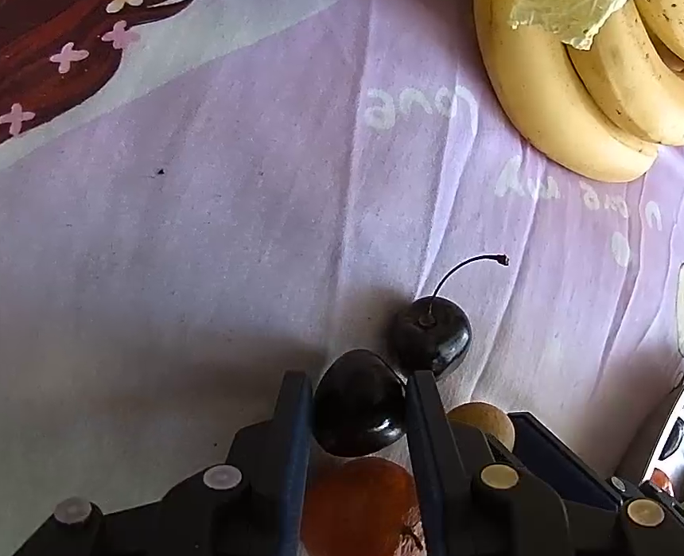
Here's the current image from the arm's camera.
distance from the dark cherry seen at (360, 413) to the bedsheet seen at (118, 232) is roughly 8 cm
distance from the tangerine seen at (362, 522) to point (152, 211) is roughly 10 cm
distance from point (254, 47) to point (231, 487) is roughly 13 cm
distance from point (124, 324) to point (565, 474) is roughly 14 cm
